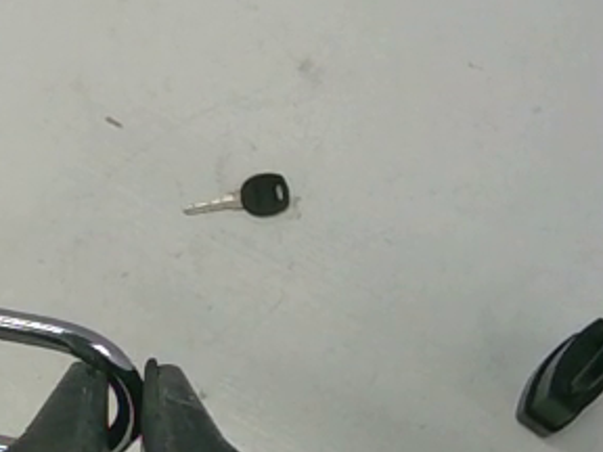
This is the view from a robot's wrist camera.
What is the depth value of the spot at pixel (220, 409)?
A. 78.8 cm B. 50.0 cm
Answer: B
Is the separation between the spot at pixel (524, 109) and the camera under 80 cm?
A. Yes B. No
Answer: A
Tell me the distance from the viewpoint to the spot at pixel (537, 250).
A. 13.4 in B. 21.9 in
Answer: B
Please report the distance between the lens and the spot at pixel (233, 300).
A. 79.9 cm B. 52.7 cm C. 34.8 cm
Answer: B
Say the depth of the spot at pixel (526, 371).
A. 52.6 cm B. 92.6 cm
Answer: A
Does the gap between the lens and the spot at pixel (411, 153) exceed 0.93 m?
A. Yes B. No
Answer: B
